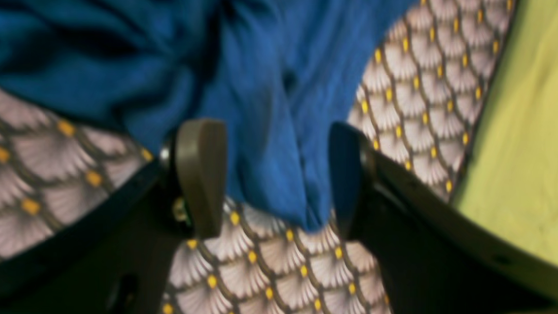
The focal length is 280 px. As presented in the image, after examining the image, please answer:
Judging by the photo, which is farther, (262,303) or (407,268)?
(262,303)

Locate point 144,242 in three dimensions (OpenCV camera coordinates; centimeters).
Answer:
(-3.5, 2.2, 7.3)

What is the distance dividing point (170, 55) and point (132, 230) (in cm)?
10.6

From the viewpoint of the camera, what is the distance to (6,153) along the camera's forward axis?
123 mm

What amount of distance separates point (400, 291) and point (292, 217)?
0.095m

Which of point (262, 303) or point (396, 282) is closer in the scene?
point (396, 282)

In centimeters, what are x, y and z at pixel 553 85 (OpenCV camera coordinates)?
(25.9, -6.7, 26.7)

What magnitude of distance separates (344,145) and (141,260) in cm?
7.0

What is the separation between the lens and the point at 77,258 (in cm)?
5.2

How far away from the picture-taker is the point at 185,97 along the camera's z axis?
0.148 meters

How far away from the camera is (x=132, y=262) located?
68mm

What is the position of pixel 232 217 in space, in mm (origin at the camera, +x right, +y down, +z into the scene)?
(-27, 36, 166)

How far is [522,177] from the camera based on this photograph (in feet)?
0.844

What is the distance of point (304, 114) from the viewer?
173 millimetres

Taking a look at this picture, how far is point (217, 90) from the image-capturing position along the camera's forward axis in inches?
6.00

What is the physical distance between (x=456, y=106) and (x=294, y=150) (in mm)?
146

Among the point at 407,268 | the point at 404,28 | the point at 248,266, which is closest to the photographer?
the point at 407,268

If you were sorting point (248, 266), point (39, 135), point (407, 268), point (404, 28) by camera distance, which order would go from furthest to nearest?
point (404, 28), point (248, 266), point (39, 135), point (407, 268)

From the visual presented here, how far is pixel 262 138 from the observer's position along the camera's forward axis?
0.158 meters

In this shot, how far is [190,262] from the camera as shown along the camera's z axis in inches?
6.23

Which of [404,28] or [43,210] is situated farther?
[404,28]

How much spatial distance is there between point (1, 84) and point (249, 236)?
14.0 cm

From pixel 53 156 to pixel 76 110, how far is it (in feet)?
0.079
